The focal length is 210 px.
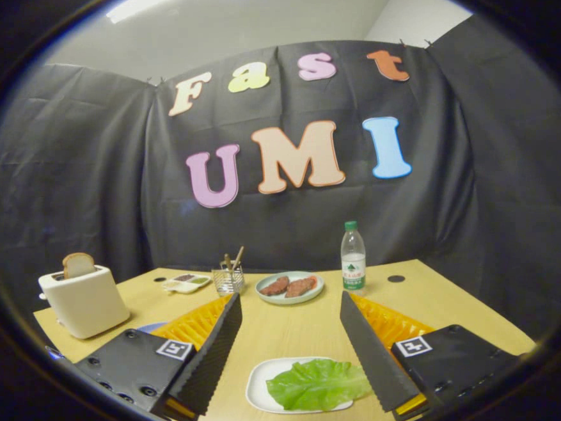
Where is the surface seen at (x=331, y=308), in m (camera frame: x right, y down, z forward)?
(0.123, 0.281, 0.462)

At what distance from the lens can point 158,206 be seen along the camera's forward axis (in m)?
1.032

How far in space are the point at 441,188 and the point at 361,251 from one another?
0.583 metres

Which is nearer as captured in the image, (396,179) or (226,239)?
(396,179)

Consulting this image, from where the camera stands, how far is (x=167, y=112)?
3.448ft

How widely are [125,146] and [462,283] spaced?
1.975 metres

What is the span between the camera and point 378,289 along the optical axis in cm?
51.0

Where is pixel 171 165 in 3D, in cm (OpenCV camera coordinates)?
(-61.0, -28.7, 103.0)

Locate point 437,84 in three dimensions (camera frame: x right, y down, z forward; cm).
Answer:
(81.1, -78.6, 65.9)

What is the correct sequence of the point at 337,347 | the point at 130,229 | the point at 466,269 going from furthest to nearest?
the point at 130,229, the point at 466,269, the point at 337,347

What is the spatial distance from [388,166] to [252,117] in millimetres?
678

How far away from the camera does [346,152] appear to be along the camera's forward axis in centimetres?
83.3

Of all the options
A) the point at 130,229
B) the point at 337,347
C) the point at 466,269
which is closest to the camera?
the point at 337,347

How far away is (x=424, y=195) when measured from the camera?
724 millimetres

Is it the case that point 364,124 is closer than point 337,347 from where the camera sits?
No

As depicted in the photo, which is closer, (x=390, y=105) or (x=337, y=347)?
(x=337, y=347)

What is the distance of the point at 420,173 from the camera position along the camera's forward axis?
0.741m

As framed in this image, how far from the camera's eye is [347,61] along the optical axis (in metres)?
0.802

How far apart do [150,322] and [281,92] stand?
1.178 meters

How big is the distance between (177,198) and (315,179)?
712mm

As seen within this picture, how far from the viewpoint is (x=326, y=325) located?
1.274 feet

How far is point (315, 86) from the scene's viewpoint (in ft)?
2.783

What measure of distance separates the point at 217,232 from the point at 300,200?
0.437 metres
